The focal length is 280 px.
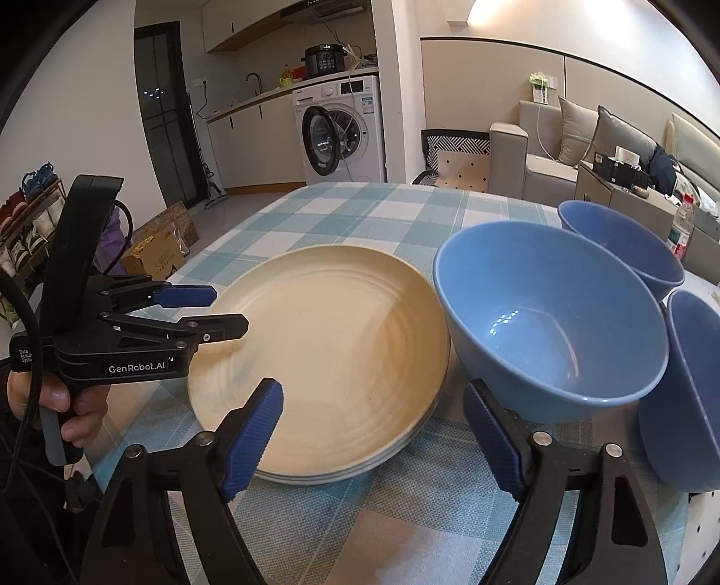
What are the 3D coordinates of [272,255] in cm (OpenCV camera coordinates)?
(-14.1, -7.9, 36.4)

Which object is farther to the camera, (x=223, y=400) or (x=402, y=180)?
(x=402, y=180)

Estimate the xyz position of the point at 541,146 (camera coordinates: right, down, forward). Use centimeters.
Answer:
(111.9, -109.3, 133.4)

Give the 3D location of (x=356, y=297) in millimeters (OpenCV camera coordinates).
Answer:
(-14, -12, 235)

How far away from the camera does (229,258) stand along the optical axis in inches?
14.83

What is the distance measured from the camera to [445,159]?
1840 mm

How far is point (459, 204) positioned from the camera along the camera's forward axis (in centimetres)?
44.8

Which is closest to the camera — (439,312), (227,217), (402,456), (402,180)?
(402,456)

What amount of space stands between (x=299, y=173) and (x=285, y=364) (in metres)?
2.136

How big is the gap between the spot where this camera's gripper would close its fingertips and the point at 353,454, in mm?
49

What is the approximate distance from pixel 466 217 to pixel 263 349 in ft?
1.183

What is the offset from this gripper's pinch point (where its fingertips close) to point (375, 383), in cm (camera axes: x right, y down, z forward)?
(0.0, 1.2, 5.3)

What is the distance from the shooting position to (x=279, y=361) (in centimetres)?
20.0

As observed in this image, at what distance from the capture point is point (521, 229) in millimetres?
199

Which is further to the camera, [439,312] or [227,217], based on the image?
[227,217]

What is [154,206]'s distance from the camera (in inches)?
50.32

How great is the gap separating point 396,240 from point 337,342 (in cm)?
20.4

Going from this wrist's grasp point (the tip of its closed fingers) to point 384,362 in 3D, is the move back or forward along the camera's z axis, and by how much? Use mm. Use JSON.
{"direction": "forward", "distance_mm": 62}

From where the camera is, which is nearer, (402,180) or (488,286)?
(488,286)

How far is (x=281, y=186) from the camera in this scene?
2.084 m

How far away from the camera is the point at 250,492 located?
5.57 inches

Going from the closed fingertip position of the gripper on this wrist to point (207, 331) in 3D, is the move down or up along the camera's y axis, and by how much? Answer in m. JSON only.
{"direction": "up", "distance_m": 0.023}

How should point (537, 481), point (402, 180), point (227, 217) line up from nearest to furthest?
point (537, 481) → point (402, 180) → point (227, 217)

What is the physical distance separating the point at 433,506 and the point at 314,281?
8.11 inches

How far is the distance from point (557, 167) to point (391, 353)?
5.250ft

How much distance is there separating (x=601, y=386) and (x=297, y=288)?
25.8 cm

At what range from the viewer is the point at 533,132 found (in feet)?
4.273
